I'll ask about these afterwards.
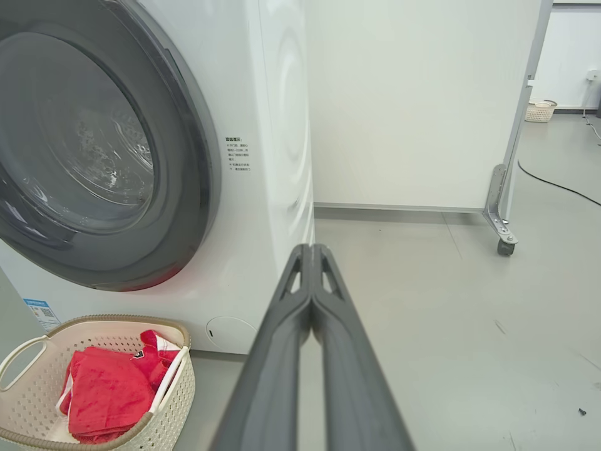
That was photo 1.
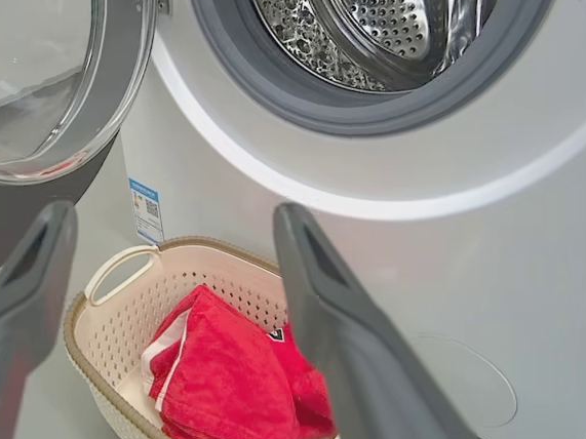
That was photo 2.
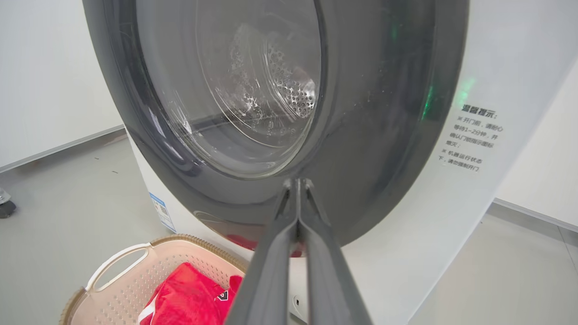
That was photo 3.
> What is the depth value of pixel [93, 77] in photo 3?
Roughly 78 cm from the viewpoint.
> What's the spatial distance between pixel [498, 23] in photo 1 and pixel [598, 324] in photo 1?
About 67 cm apart.
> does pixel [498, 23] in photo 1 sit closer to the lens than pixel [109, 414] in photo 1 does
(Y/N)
N.
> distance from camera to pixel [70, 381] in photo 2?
Estimated at 57 cm.
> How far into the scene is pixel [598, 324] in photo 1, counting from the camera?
Looks like 64 cm.
